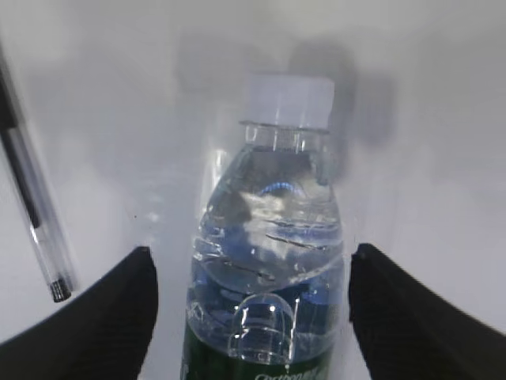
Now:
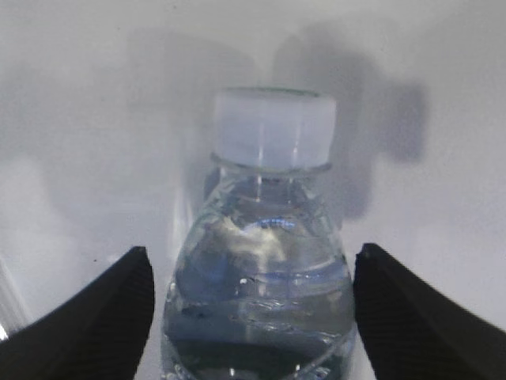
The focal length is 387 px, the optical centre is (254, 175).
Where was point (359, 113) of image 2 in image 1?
[347, 100]
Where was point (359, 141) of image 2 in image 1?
[347, 121]
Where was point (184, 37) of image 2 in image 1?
[226, 39]
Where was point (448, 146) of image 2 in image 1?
[412, 128]
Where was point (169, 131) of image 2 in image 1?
[209, 106]
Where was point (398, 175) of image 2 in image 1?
[375, 148]
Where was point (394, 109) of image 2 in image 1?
[372, 99]
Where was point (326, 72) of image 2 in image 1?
[324, 69]
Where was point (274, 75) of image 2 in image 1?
[287, 69]
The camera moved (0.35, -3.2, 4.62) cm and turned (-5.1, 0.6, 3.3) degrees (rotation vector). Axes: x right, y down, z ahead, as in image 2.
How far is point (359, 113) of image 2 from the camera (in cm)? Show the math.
Same point in image 1: (347, 100)
Lens distortion: small
Without the rotation = (347, 100) rotated by (5.1, -0.6, -3.3) degrees = (339, 59)
Disparity in y = 59 − 113 = -54 px
Pixels from centre = 59 − 175 = -116 px
Depth = (focal length × move down − pixels from centre × move ahead) ÷ disparity = (387 × (-3.2) − (-116) × 4.62) ÷ (-54) = (-1238.4 − (-535.92)) ÷ (-54) = -702.48 ÷ (-54) = 13.0 cm
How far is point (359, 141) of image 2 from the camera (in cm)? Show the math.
Same point in image 1: (347, 121)
Lens distortion: small
Without the rotation = (347, 121) rotated by (5.1, -0.6, -3.3) degrees = (340, 80)
Disparity in y = 80 − 141 = -61 px
Pixels from centre = 80 − 175 = -95 px
Depth = (focal length × move down − pixels from centre × move ahead) ÷ disparity = (387 × (-3.2) − (-95) × 4.62) ÷ (-61) = (-1238.4 − (-438.9)) ÷ (-61) = -799.5 ÷ (-61) = 13.1 cm
